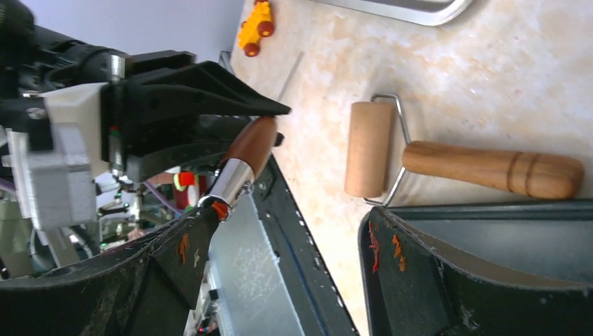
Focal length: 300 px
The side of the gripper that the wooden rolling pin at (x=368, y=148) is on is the right.
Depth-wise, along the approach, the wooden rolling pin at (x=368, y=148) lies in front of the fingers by 5.1 inches.
